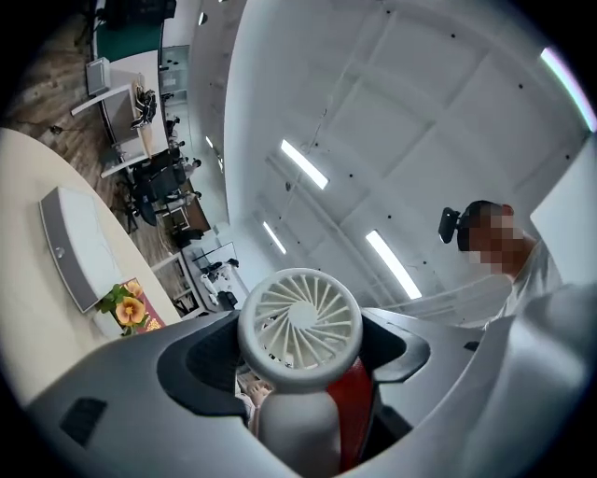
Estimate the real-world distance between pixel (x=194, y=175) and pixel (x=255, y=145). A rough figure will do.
Approximately 12 ft.

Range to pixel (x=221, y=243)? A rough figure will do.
Somewhere near 16 ft.

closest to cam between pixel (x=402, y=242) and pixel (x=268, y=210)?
Pixel (x=402, y=242) sits closer.

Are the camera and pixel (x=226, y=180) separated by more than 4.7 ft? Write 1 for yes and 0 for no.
1

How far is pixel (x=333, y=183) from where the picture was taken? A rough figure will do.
Estimated at 10 ft.

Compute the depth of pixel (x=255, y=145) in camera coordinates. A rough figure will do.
It's 10 ft away.

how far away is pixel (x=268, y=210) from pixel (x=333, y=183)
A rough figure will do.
The distance is about 9 ft.

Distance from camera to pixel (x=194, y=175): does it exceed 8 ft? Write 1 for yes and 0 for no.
1

